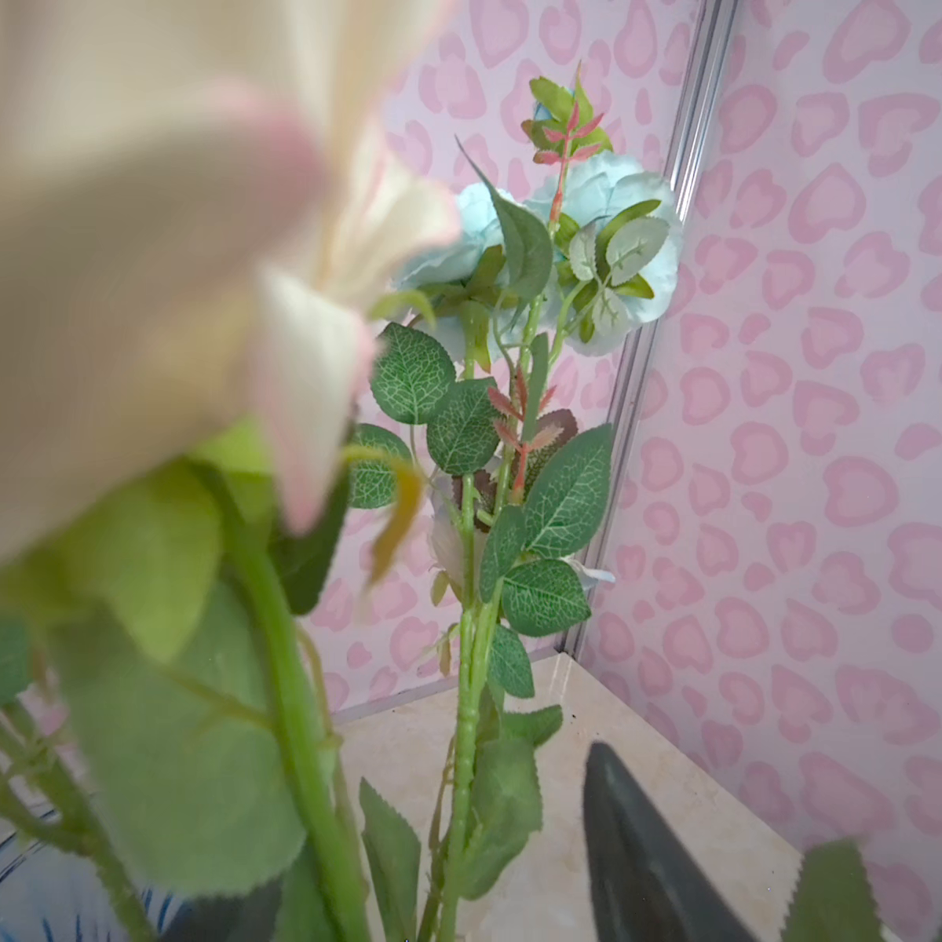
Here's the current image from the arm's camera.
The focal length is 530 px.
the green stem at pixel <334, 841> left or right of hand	left
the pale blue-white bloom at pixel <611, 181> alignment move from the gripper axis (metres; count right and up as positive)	[0.07, 0.09]
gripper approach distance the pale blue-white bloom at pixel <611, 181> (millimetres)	191
